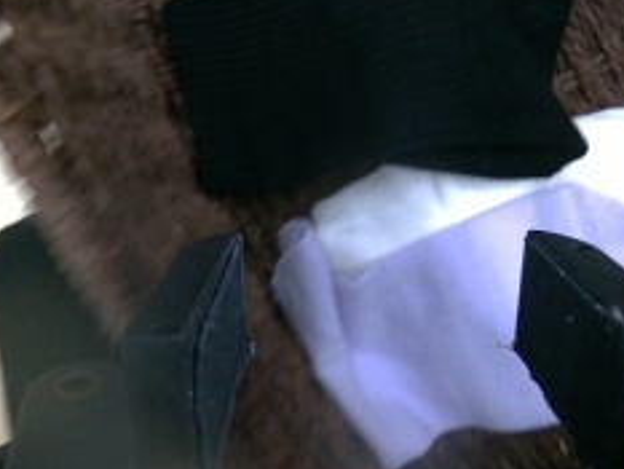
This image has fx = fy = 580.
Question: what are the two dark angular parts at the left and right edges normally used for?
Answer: They look like gripper jaws, which are used to grasp and hold objects.

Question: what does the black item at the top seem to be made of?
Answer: It seems to be made of a ribbed knit fabric.

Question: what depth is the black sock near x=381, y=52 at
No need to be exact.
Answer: 0.18 m

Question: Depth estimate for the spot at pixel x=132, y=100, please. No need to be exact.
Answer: 0.17 m

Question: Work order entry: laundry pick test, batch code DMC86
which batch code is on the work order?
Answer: The batch code on the work order is DMC86.

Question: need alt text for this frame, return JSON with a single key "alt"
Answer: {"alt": "Black ribbed fabric and pale lavender and white cloth on a shaggy brown surface, between two dark gripper jaws"}

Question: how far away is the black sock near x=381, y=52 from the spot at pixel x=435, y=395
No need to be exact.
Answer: 0.12 m

